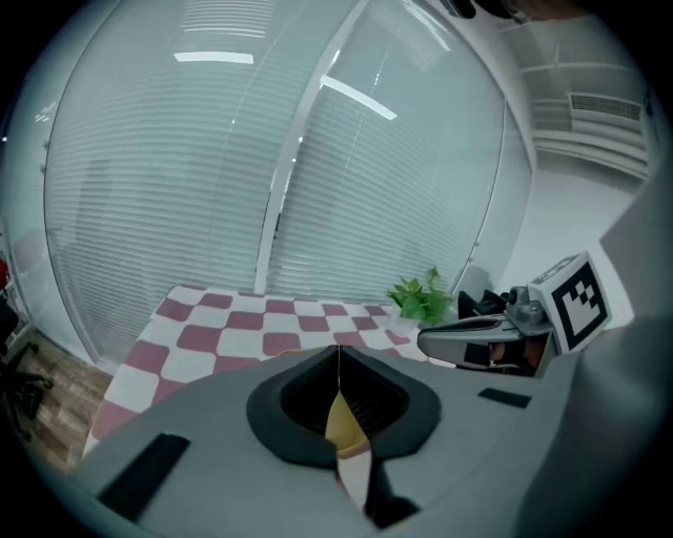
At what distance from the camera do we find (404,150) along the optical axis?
0.460 m

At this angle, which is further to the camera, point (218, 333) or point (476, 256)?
point (476, 256)

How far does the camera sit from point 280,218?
0.425 meters

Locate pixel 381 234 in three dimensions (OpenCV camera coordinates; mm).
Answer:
(159, -121, 561)

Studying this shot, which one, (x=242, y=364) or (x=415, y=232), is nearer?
(x=242, y=364)

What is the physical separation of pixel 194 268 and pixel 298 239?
333 mm

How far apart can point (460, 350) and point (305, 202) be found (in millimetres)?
464

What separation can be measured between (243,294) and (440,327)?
0.477 metres

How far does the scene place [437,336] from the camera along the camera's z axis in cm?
13.8

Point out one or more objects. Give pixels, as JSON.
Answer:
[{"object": "yellow container", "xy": [345, 420]}]

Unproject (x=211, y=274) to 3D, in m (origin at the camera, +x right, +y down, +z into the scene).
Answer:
(-0.378, 0.021, 0.405)

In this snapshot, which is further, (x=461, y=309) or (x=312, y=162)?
(x=461, y=309)

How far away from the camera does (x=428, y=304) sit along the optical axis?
38.6 centimetres

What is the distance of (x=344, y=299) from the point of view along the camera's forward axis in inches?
23.26

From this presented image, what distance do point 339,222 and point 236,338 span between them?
422 mm

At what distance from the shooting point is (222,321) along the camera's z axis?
1.012 ft

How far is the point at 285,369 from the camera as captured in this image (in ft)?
0.231

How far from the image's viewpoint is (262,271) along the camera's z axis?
435 millimetres
